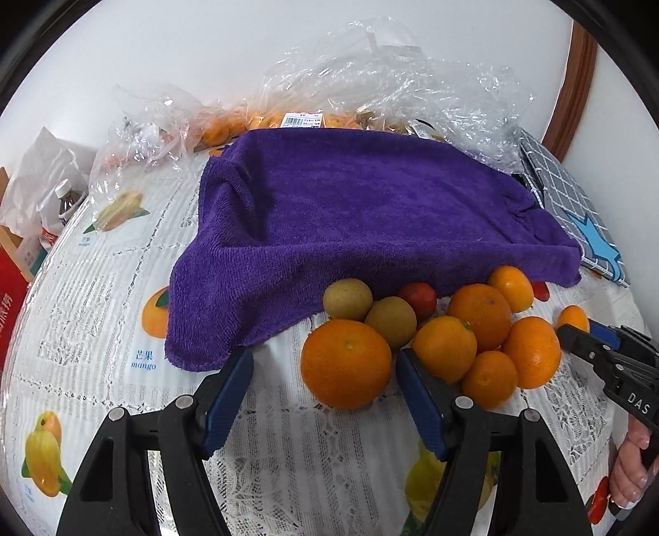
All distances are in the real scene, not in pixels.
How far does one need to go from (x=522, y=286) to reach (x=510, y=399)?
76mm

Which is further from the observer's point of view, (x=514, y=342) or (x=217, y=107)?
(x=217, y=107)

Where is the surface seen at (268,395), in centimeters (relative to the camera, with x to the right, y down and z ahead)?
(-2.7, 5.2, 11.0)

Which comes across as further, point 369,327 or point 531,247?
point 531,247

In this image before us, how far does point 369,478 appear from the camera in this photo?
0.288 ft

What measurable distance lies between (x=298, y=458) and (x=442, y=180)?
0.993ft

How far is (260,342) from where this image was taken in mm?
125

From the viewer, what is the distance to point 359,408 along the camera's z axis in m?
0.11

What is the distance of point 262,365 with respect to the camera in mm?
119

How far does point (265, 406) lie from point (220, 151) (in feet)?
1.00

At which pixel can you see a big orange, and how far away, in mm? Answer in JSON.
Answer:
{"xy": [346, 363], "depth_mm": 94}

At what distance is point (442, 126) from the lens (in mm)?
279

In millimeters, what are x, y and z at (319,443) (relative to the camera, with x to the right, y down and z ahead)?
(-3, 71, 98)

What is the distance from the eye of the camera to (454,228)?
0.656 ft

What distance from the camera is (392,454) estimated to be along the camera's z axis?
0.10 metres

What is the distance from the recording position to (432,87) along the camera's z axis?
27.2cm

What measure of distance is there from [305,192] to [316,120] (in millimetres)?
170

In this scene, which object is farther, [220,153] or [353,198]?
[220,153]
